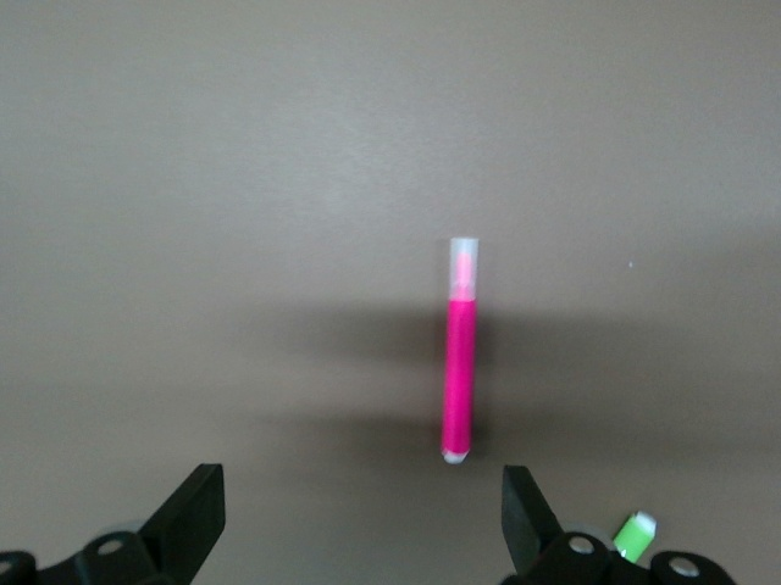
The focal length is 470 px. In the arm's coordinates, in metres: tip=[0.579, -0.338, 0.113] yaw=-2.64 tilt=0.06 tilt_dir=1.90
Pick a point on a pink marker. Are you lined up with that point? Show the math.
Pink marker: pixel (461, 307)
Where the gripper would land: (379, 370)
Offset right in the image ≈ 0.048 m
Offset up in the image ≈ 0.038 m
Image right, in the arm's axes = (cos(yaw), sin(yaw)) = (cos(-2.64), sin(-2.64)) = (-0.877, -0.481)
Image up, in the arm's axes = (-sin(yaw), cos(yaw)) = (0.481, -0.877)
Move = offset right · image right + offset up · image up = 0.048 · (-0.877, -0.481) + 0.038 · (0.481, -0.877) = (-0.024, -0.056) m
Goal = tip + move = (0.579, -0.338) + (-0.024, -0.056) = (0.555, -0.394) m
Distance to move = √((-0.024)² + (-0.056)²) = 0.061 m
Lined up (within 0.02 m)? 0.061 ≥ 0.02, so no
